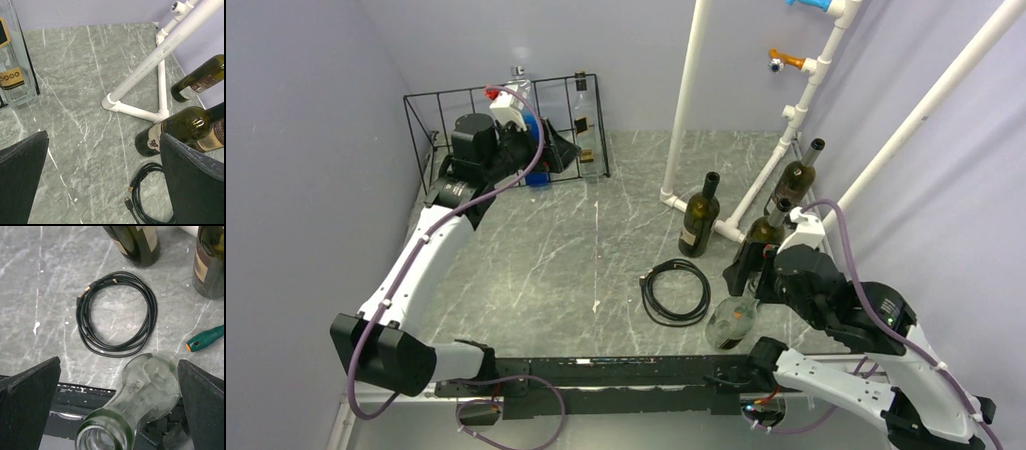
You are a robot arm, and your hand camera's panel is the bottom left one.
Depth reading at the green-handled screwdriver at x=211, y=335 (metres)? Answer in JSON.
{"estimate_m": 0.348}

Compared with the jaws, is the green-handled screwdriver at x=211, y=335 on the left or the right? Answer in JSON.
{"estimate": "right"}

